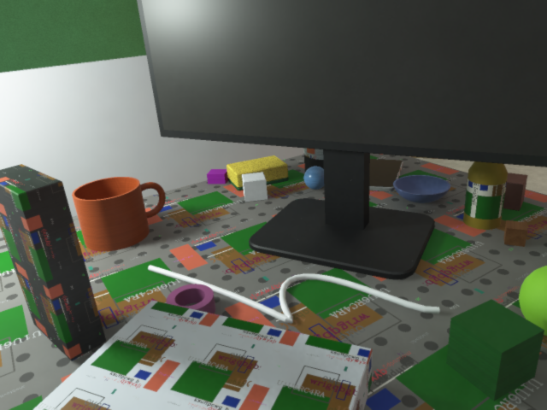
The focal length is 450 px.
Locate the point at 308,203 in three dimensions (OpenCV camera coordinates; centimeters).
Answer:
(5.5, -0.2, 70.3)

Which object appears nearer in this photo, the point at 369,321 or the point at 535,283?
the point at 535,283

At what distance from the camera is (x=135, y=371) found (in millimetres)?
357

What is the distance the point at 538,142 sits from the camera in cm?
46.1

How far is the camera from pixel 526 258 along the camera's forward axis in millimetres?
535

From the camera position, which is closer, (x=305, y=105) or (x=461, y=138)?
(x=461, y=138)

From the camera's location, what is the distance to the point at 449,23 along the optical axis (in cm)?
45.8

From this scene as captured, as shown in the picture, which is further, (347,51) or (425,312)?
(347,51)

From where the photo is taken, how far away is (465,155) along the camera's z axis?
50.0cm

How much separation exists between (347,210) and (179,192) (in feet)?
1.114

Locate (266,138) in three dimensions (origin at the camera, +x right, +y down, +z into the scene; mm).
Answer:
(-10, -90, 614)

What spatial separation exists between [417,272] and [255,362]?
251 millimetres

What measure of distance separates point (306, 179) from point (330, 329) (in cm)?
36.2

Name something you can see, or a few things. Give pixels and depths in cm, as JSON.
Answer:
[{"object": "monitor", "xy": [353, 102], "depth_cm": 53.6}, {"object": "block", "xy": [494, 348], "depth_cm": 33.8}, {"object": "sponge", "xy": [263, 165], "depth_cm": 81.9}, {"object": "phone", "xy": [384, 174], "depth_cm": 80.0}]

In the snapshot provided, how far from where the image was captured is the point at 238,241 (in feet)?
2.056

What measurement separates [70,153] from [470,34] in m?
0.722

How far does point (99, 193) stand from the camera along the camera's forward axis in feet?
2.224

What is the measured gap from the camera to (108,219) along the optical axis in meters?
0.609
